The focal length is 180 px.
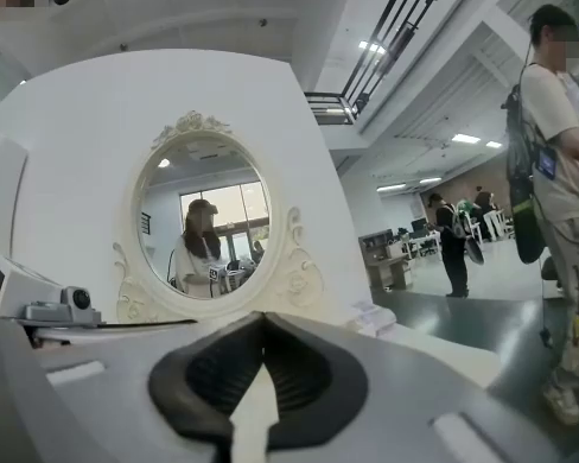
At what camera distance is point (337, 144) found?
2.528 meters

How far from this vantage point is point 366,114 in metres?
2.392

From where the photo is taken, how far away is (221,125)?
0.556 m

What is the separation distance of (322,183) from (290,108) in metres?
0.380

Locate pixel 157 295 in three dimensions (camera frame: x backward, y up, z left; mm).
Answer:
(-428, -194, 384)

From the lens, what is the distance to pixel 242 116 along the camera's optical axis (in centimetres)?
61.7

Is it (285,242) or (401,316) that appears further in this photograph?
(401,316)

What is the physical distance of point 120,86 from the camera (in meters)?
0.499

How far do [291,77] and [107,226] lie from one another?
1.060 meters

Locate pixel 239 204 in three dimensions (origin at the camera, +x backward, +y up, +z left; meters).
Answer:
(-0.588, 0.091, 0.171)

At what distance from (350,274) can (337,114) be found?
10.845 feet

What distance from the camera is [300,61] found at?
143.28 inches

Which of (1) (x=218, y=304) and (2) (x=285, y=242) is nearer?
(1) (x=218, y=304)

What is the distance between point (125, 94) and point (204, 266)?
914 mm

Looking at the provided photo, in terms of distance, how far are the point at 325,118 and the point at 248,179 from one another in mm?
3047

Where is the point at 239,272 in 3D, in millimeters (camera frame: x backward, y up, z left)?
(-540, -130, 157)

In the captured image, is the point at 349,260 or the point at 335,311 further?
the point at 349,260

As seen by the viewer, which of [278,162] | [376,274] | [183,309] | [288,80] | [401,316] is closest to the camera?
[183,309]

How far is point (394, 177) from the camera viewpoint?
4.425m

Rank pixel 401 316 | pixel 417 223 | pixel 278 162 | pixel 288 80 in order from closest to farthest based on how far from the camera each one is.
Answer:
pixel 278 162, pixel 288 80, pixel 401 316, pixel 417 223

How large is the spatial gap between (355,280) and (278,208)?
1.205ft

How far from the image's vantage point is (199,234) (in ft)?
1.801

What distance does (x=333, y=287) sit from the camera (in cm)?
57.9
